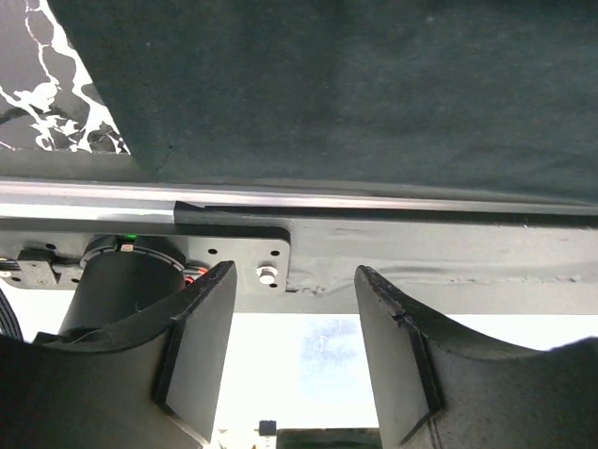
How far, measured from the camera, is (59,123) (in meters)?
0.173

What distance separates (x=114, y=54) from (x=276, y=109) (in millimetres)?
70

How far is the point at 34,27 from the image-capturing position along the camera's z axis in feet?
0.465

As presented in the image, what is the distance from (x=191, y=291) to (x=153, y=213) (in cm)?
13.3

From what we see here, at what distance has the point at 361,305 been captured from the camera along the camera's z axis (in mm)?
144

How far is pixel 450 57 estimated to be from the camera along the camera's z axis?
6.05 inches

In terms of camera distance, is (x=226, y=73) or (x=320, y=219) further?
(x=320, y=219)

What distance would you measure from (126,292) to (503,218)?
9.33 inches

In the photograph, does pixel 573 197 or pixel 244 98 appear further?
pixel 573 197

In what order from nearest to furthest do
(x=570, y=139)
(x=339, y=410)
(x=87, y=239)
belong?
1. (x=570, y=139)
2. (x=87, y=239)
3. (x=339, y=410)

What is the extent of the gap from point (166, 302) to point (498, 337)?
371 mm

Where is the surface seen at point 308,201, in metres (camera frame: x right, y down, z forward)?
(0.006, -0.014, 0.228)

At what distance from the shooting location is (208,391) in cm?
10.9

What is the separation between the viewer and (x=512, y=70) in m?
0.158

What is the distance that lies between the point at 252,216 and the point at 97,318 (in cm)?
10.1

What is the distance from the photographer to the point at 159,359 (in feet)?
0.236

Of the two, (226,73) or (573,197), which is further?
(573,197)

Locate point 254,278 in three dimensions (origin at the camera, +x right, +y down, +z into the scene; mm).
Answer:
(-33, 40, 270)

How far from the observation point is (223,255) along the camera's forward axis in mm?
246

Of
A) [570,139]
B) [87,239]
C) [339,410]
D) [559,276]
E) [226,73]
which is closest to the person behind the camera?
[226,73]

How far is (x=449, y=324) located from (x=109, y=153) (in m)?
0.178

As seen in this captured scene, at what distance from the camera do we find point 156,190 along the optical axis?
0.224 m

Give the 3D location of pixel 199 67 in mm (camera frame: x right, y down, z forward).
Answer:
(-42, -66, 155)
